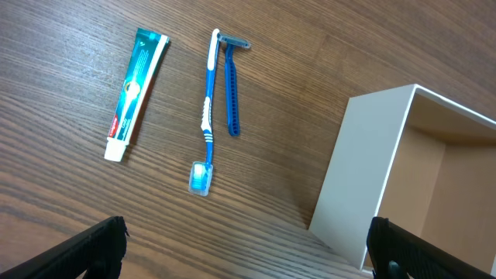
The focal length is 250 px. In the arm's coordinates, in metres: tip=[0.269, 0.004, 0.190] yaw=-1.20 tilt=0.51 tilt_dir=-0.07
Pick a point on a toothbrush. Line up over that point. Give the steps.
Toothbrush: at (202, 170)
Going straight down, the gripper lands at: (207, 170)
Offset right in the image ≈ -0.005 m
Offset up in the image ≈ 0.000 m
Image right, in the arm's axes = (cos(yaw), sin(yaw)) = (cos(-1.20), sin(-1.20)) = (0.362, -0.932)
Image up, in the arm's axes = (-sin(yaw), cos(yaw)) = (0.932, 0.362)
Move = offset right × image right + offset up × image up = -0.005 × (0.362, -0.932) + 0.000 × (0.932, 0.362) = (-0.002, 0.005) m
Target = tip + move = (0.269, 0.004) + (-0.002, 0.005) = (0.267, 0.009) m
Length of the move = √((-0.002)² + 0.005²) = 0.005 m
Already lined up (within 0.02 m)? 0.005 < 0.02, so yes
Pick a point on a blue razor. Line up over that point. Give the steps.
Blue razor: at (235, 42)
Going straight down, the gripper lands at: (207, 170)
Offset right in the image ≈ 0.030 m
Offset up in the image ≈ 0.145 m
Image right, in the arm's axes = (cos(yaw), sin(yaw)) = (cos(-1.20), sin(-1.20)) = (0.362, -0.932)
Image up, in the arm's axes = (-sin(yaw), cos(yaw)) = (0.932, 0.362)
Move = offset right × image right + offset up × image up = 0.030 × (0.362, -0.932) + 0.145 × (0.932, 0.362) = (0.146, 0.025) m
Target = tip + move = (0.269, 0.004) + (0.146, 0.025) = (0.415, 0.029) m
Length of the move = √(0.146² + 0.025²) = 0.148 m
Already lined up (within 0.02 m)? 0.148 ≥ 0.02, so no
